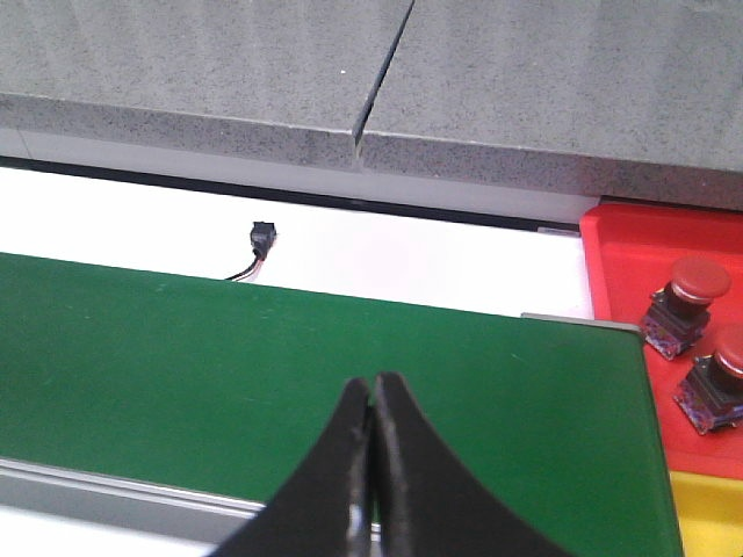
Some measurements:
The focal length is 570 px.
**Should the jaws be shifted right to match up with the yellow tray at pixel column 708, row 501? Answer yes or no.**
Yes

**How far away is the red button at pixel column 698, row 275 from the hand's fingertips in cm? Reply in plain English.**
35.9 cm away.

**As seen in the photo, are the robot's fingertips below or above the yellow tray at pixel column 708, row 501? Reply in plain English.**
In the photo, the robot's fingertips are above the yellow tray at pixel column 708, row 501.

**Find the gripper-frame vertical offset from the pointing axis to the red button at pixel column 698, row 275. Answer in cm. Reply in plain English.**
Go 7.5 cm down.

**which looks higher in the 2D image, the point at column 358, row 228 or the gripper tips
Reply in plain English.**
In the 2D image, the point at column 358, row 228 appears higher than the gripper tips.

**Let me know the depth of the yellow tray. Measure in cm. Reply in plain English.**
Somewhere near 34.6 cm.

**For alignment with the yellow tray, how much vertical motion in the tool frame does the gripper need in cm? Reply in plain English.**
Offset is 18.3 cm down.

